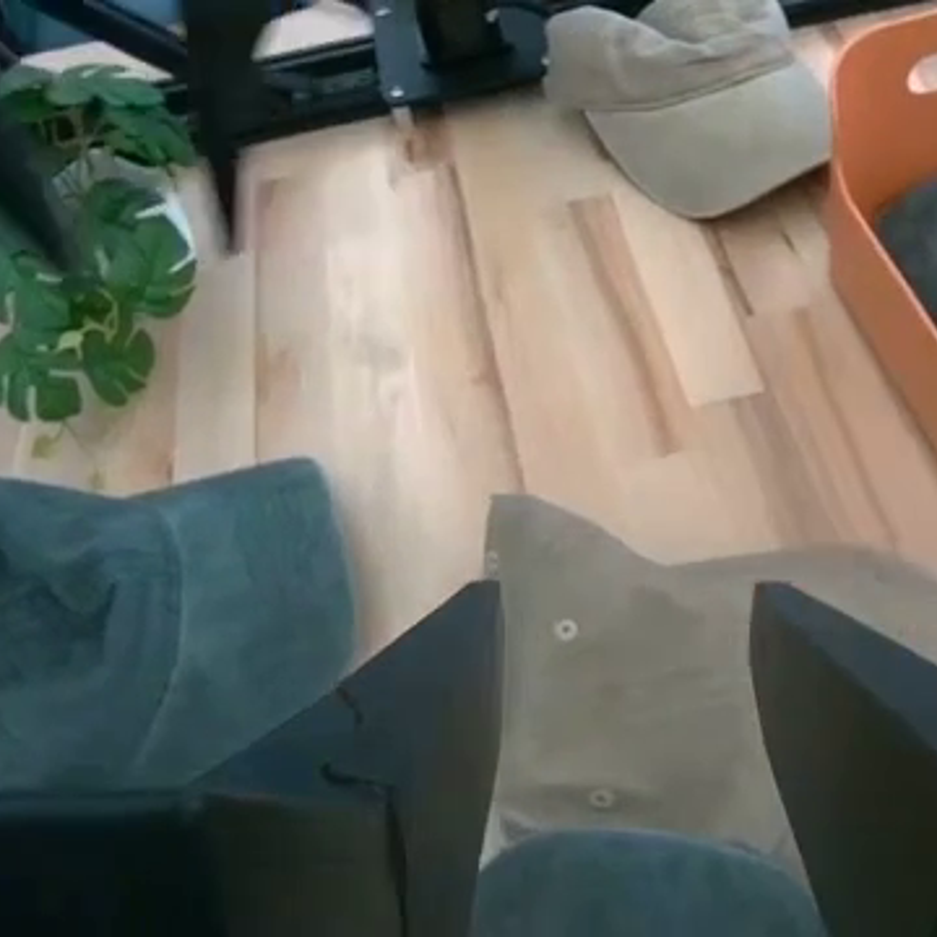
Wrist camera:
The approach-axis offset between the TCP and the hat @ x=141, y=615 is 21.1 centimetres.
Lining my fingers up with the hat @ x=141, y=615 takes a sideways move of 18.4 centimetres to the left.
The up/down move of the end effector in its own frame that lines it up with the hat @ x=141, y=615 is 12.2 centimetres down.
